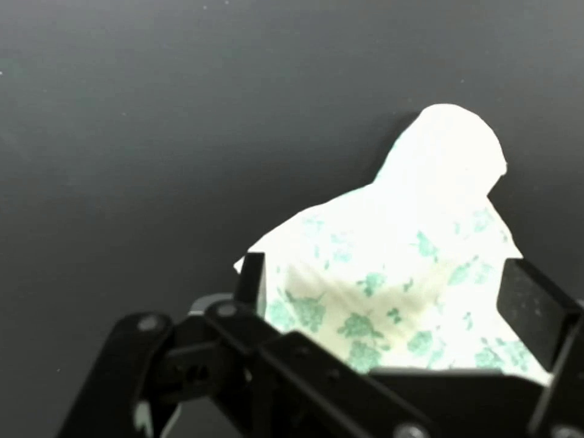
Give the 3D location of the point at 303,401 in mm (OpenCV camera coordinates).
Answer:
(2, 34, 82)

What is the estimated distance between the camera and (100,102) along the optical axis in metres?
0.189

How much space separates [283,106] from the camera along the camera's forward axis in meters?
0.183

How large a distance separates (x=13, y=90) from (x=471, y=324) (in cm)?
21.7

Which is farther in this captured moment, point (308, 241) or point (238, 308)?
point (308, 241)

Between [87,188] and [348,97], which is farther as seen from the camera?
[87,188]

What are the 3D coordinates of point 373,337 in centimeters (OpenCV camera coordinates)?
(3.4, 4.9, 18.5)

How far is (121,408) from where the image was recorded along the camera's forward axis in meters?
0.082

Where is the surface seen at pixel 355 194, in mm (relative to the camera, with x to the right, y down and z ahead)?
(26, -10, 181)

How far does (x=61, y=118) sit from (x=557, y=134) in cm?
20.5

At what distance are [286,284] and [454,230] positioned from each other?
0.231 feet

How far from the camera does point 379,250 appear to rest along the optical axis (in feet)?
0.579

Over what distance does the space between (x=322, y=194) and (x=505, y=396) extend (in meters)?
0.118

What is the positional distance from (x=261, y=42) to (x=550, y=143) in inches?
4.81

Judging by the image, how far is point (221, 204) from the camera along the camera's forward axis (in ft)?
0.650

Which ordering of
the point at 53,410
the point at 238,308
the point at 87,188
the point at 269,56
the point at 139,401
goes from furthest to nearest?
1. the point at 53,410
2. the point at 87,188
3. the point at 269,56
4. the point at 238,308
5. the point at 139,401

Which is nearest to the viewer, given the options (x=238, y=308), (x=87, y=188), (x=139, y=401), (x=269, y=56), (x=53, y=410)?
(x=139, y=401)

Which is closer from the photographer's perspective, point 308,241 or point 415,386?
point 415,386

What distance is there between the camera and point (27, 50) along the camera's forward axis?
0.607 ft

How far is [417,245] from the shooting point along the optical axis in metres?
0.175

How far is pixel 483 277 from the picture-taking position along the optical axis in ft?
0.591

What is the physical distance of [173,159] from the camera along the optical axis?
0.194 metres

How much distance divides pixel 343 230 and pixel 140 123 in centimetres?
9.7
